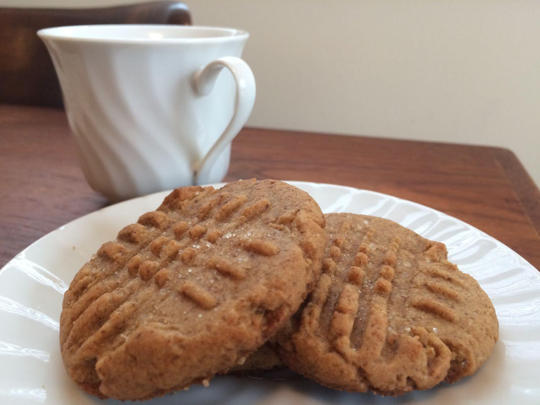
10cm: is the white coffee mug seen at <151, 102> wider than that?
no

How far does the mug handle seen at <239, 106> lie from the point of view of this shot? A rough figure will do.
approximately 26cm

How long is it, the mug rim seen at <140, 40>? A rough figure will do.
approximately 8cm

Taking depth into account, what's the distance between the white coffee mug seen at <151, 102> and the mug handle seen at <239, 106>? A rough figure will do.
approximately 3cm

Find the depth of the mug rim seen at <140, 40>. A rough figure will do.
approximately 25cm

